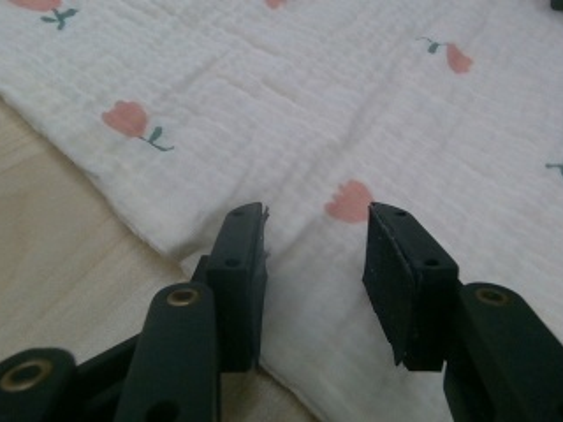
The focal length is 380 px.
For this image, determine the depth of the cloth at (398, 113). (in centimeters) Roughly 14.6 centimetres from the viewpoint.
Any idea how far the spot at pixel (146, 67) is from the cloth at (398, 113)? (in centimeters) I'd say 9.6 centimetres.
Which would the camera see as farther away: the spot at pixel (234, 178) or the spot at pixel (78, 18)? My answer is the spot at pixel (78, 18).
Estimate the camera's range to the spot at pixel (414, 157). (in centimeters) Estimated at 13.7 centimetres.
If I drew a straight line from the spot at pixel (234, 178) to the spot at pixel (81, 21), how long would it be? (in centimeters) Roughly 10.2 centimetres in a straight line.
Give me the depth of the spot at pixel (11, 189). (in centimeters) Looks like 11.4 centimetres.
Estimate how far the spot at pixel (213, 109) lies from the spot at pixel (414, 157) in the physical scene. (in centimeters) It comes to 7.3 centimetres.
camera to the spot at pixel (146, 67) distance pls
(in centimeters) It's roughly 14.0 centimetres from the lens.
